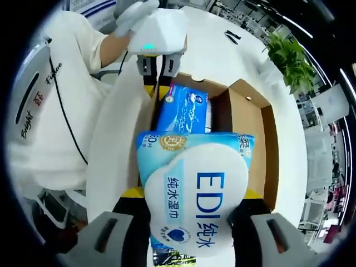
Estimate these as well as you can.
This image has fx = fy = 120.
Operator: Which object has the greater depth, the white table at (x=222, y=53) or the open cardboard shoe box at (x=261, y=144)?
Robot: The white table.
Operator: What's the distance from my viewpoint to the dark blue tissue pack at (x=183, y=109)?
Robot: 22.9 cm.
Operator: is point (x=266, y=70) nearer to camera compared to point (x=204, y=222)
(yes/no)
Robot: No.
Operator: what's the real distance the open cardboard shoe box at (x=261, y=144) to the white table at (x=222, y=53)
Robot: 47.7 cm.
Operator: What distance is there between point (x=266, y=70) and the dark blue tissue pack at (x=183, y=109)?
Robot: 60.0 cm.
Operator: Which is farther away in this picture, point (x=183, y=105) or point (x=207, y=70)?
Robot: Point (x=207, y=70).
